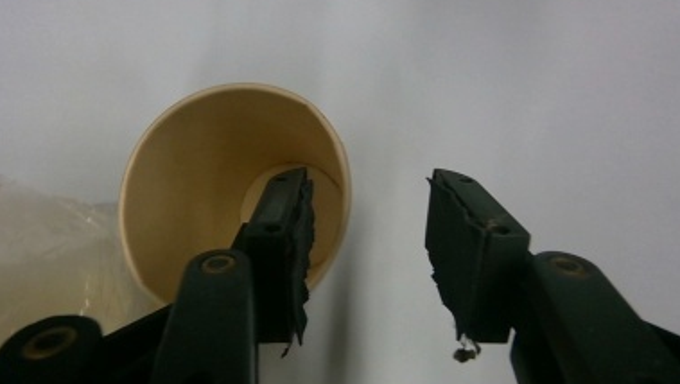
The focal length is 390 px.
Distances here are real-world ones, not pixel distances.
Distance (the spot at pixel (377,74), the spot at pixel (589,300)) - 6 inches
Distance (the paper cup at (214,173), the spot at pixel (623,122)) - 7 inches
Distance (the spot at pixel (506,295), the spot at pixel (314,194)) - 5 inches
